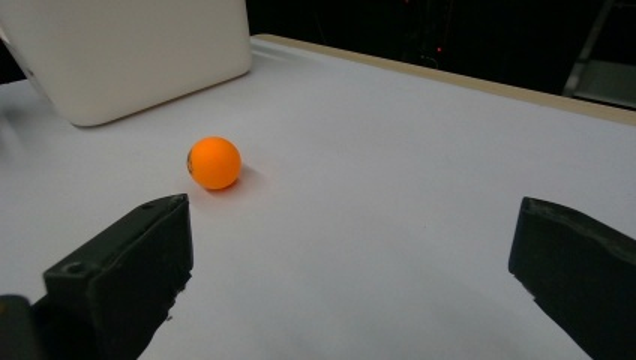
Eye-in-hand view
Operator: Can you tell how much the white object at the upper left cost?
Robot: No, its price can't be seen.
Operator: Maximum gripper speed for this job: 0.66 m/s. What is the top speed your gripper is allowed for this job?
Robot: 0.66 m/s
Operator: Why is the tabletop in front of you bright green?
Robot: It isn't green; it looks white.
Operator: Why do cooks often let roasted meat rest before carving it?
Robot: Resting helps the meat hold on to its juices when it is cut.
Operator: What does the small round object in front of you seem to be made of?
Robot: Probably plastic
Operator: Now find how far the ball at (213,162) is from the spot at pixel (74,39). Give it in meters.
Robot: About 0.206 meters
